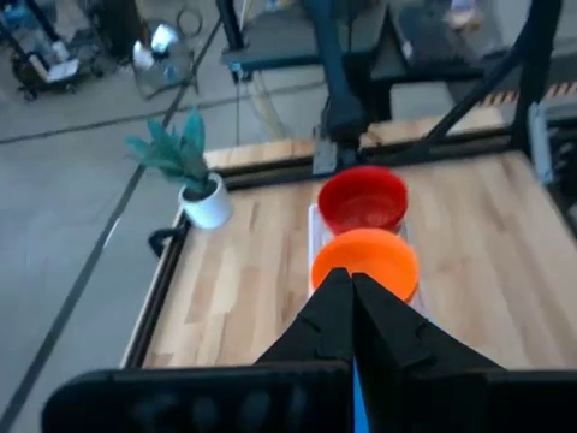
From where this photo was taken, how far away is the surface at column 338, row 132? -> Around 0.77 m.
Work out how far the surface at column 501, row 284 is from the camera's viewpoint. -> 0.58 m.
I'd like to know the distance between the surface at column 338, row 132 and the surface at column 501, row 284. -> 0.40 m
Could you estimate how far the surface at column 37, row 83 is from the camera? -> It's 4.18 m away.
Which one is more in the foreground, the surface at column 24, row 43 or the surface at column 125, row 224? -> The surface at column 125, row 224, it seems.
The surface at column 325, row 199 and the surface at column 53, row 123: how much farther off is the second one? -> It's 3.09 m farther away.
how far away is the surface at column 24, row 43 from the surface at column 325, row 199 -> Approximately 5.00 m.
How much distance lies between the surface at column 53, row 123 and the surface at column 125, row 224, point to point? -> They're about 1.94 m apart.
